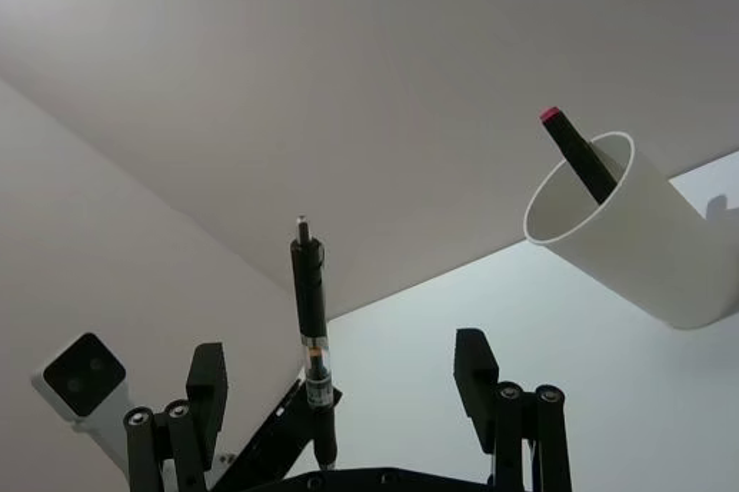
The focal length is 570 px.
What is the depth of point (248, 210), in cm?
85.4
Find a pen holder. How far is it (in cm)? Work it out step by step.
Position in the image: (642, 242)
Endpoints: (596, 279), (684, 200)
Apparent span = √((684 - 596)² + (279 - 200)²) = 118 px
Real span ≈ 6.7 cm
Depth = focal length × real span / apparent span = 570 × 6.7 / 118 = 32.4 cm
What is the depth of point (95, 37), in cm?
69.8
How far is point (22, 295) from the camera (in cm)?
75.9
